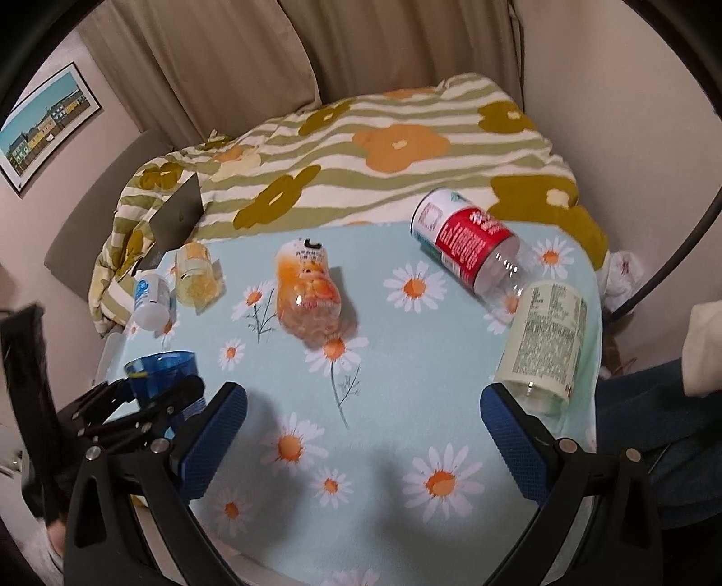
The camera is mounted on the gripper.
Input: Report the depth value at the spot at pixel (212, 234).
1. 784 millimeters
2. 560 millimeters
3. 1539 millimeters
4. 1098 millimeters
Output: 1
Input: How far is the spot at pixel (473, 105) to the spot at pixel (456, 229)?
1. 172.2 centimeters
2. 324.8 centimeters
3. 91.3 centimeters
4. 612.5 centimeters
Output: 3
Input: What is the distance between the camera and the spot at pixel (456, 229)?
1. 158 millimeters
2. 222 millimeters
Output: 2
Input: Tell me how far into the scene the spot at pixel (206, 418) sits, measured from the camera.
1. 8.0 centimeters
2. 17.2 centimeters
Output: 1
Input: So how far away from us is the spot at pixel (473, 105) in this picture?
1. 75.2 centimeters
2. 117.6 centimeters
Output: 1
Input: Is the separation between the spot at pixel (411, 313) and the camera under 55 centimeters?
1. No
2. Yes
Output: 2
